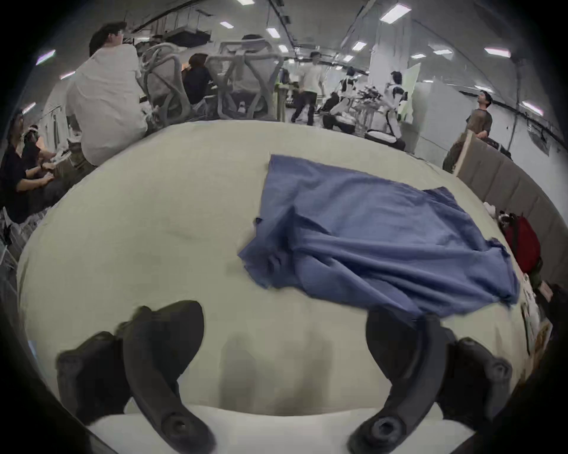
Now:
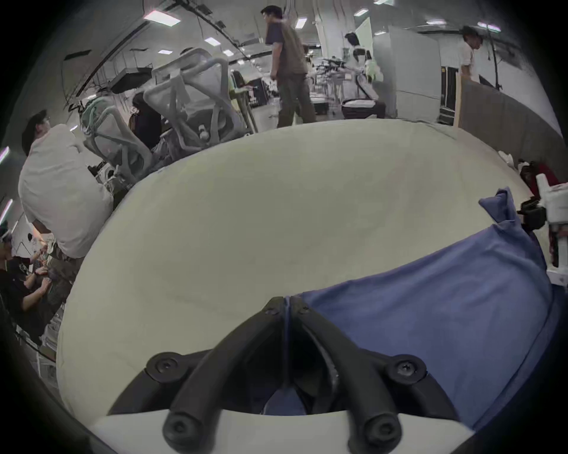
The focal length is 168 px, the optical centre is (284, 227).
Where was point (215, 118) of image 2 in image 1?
[255, 101]
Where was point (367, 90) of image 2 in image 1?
[393, 127]
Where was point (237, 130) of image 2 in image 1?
[269, 117]
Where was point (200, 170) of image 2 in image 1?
[238, 130]
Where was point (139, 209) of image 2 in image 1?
[176, 139]
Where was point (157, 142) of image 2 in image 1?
[198, 101]
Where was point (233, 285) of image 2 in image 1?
[256, 176]
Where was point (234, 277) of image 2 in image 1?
[258, 174]
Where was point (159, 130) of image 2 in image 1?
[203, 92]
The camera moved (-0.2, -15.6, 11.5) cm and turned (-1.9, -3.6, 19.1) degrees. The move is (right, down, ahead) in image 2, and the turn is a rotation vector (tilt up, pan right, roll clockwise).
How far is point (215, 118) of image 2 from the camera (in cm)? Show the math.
Match in image 1: (255, 101)
Lens distortion: too large to triangulate
Depth ≈ 85.9 cm
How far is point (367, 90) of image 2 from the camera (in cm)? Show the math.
Match in image 1: (393, 127)
Lens distortion: too large to triangulate
Depth ≈ 185.8 cm
